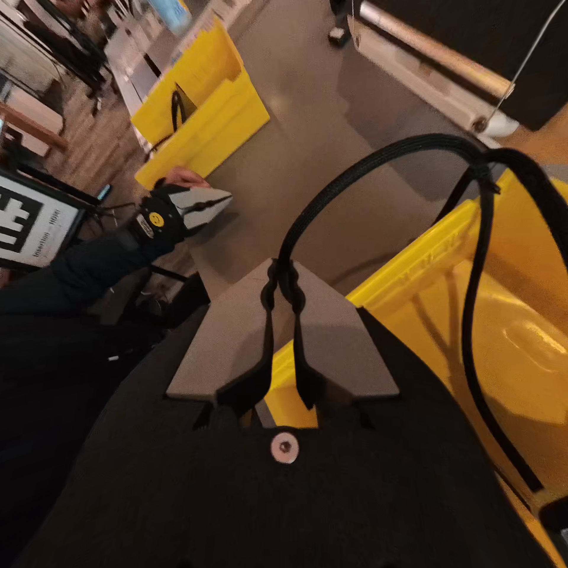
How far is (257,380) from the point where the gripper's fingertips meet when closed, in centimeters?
9.3

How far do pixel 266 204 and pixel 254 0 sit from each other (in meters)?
0.61

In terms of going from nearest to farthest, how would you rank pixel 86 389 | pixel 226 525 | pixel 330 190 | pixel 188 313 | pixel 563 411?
pixel 226 525 < pixel 330 190 < pixel 563 411 < pixel 86 389 < pixel 188 313

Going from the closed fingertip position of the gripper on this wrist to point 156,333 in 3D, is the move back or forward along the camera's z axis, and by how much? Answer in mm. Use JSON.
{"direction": "forward", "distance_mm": 391}

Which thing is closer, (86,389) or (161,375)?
(161,375)

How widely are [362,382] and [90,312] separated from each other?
36.34 inches

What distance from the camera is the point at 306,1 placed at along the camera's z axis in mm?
496

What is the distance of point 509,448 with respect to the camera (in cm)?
19.1

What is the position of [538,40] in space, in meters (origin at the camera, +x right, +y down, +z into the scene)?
(0.157, -0.150, 0.147)

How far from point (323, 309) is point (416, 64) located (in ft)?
0.92

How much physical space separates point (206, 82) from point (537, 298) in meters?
0.69

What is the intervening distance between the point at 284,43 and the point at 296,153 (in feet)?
0.97

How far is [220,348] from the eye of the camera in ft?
0.25

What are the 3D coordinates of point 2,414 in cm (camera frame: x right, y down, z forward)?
(-37.6, 17.5, 31.9)

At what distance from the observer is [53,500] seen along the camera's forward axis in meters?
0.31

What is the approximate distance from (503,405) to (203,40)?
74.2 cm

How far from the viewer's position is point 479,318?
231mm

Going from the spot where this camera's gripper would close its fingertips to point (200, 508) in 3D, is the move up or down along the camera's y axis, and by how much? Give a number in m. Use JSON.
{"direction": "down", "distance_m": 0.053}

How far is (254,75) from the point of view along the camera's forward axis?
525 millimetres

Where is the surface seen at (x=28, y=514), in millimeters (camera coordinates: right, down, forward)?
(-311, 281, 290)

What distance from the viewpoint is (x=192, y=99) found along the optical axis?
1.803 feet

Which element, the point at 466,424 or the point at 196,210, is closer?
the point at 466,424

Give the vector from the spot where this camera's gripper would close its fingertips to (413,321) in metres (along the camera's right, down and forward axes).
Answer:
(0.141, 0.054, 0.104)

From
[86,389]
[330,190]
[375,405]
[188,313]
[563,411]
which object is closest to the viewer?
[375,405]

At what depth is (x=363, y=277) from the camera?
29.8cm

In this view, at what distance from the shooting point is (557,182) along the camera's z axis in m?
0.14

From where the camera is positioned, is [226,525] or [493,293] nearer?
[226,525]
